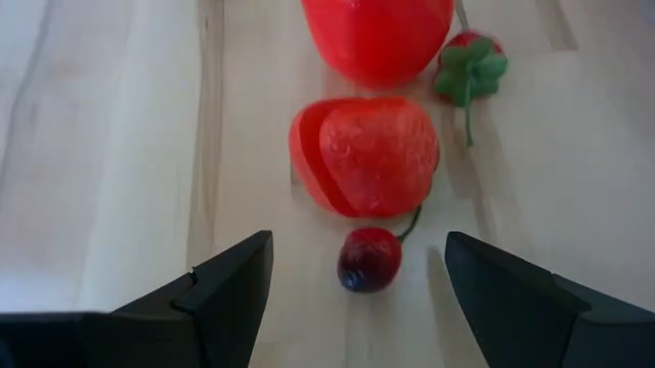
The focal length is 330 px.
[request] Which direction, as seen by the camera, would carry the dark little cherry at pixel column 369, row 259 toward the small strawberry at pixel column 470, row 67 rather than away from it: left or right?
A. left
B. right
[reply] B
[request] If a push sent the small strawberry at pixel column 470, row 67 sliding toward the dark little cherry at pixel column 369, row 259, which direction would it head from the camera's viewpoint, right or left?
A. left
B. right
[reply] A
